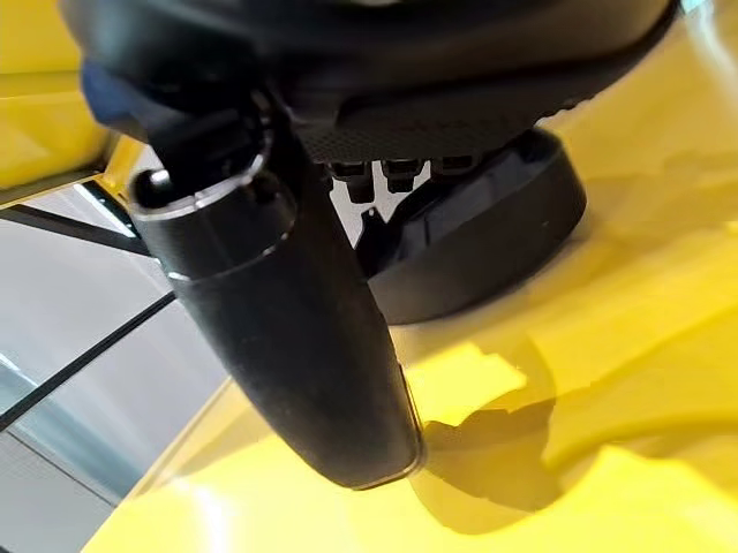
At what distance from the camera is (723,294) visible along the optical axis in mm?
78

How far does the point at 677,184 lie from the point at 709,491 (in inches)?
4.10

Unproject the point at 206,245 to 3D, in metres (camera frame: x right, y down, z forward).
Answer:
(-0.023, -0.006, 0.049)

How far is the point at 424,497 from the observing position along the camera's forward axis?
0.303ft

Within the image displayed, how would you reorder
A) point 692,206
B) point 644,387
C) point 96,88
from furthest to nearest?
point 692,206
point 644,387
point 96,88

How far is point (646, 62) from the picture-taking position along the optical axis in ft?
0.793

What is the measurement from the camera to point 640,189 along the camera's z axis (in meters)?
0.130

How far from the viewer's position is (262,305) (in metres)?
0.054

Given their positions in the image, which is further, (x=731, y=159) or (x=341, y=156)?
(x=731, y=159)

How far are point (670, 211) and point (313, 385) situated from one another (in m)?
0.123

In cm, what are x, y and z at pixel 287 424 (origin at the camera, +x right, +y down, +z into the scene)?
(-1.6, 2.7, 6.9)

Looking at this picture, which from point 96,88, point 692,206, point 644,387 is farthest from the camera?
point 692,206

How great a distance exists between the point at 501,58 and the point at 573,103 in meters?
0.019

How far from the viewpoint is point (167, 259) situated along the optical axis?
5.1cm

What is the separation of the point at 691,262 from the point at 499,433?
0.067 meters

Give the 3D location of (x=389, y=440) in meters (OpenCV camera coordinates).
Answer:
(0.005, 0.034, 0.077)

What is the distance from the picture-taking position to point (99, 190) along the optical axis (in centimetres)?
64.6

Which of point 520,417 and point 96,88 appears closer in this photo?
point 96,88

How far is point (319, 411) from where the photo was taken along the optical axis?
2.66 inches

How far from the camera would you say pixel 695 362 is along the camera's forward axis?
0.232 ft

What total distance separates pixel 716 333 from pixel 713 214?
46 millimetres
